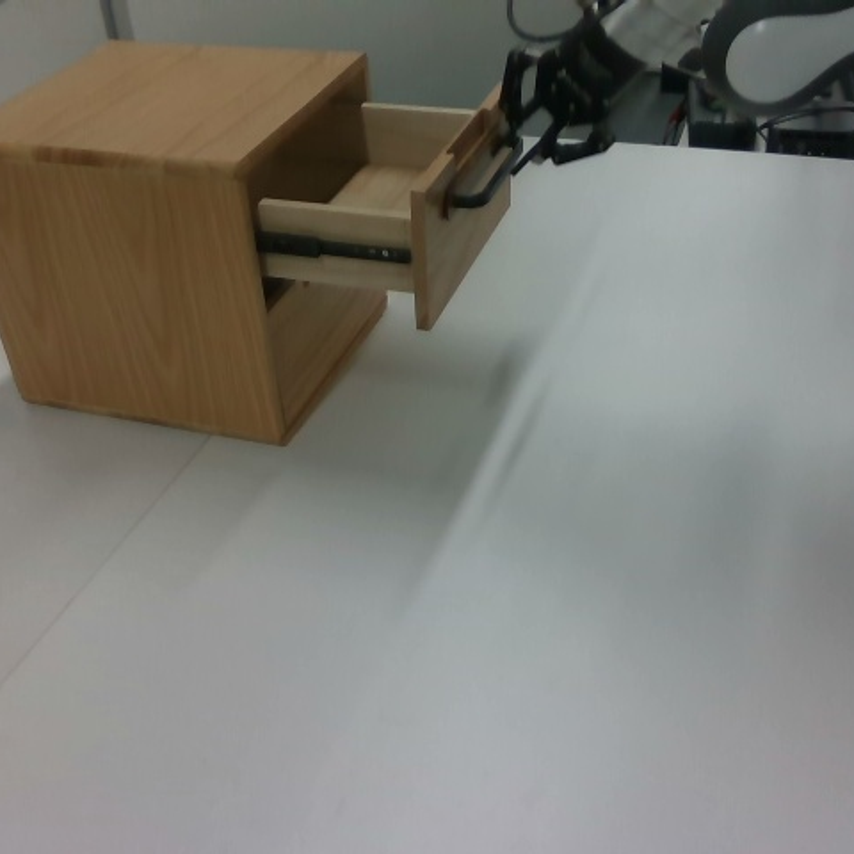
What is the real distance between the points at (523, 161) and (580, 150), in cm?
6.2
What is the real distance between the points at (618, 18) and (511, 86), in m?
0.14
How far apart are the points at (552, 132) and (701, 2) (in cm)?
18.5
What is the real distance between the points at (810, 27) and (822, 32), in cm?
1.0
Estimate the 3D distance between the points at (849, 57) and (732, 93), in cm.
8.8
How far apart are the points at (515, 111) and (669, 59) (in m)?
0.16
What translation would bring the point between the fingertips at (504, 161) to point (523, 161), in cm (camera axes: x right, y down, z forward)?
1.7, 0.6, -2.3
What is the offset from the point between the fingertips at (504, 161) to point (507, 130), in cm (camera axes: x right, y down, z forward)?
0.1, -2.3, -2.7
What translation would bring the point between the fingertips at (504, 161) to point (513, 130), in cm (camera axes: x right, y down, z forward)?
0.6, -2.2, -3.1
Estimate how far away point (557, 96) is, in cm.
103.4
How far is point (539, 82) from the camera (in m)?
1.03
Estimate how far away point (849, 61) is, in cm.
82.6
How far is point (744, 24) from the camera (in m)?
0.83
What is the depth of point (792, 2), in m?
0.82
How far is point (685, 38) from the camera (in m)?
0.95
